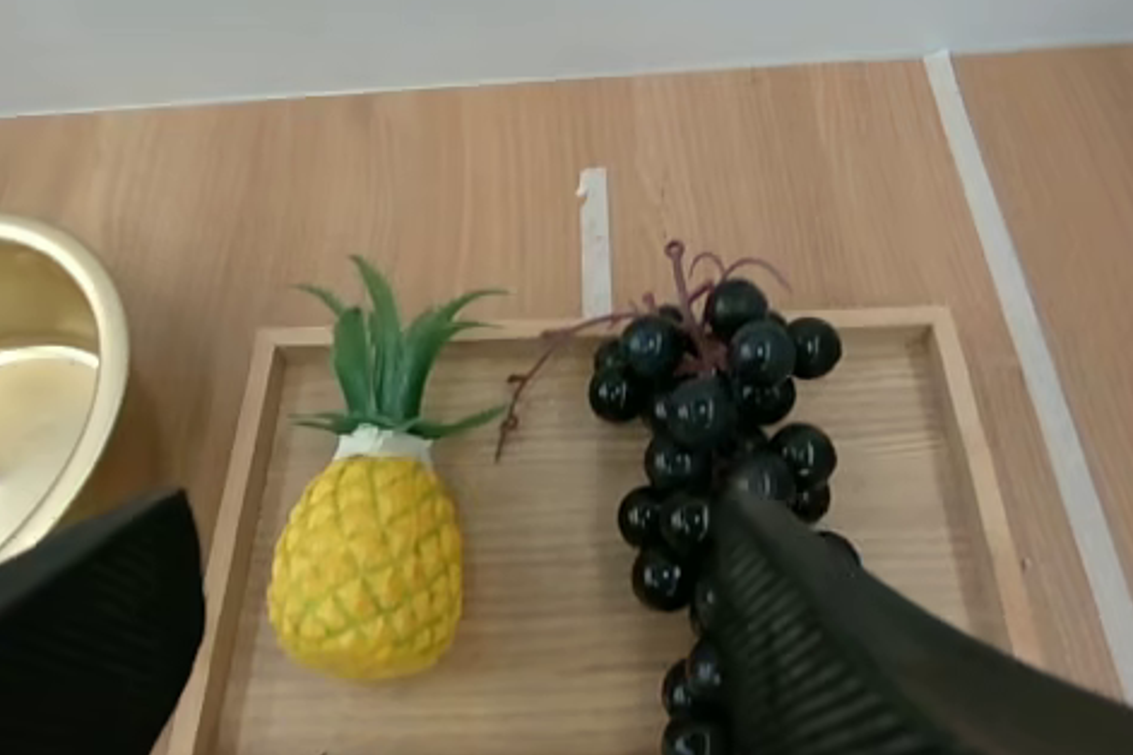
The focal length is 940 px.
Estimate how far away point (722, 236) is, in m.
0.395
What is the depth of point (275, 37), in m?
0.434
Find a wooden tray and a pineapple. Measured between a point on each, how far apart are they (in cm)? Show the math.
Wooden tray: pixel (542, 712), depth: about 29.2 cm
Pineapple: pixel (366, 563), depth: about 26.5 cm
Difference in the image plane: about 7.4 cm
Depth difference = 29.2 - 26.5 = 2.7 cm
Distance = sqrt(difference in the image plane^2 + depth difference^2) = sqrt(7.4^2 + 2.7^2) = 7.9 cm
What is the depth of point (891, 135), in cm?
41.5
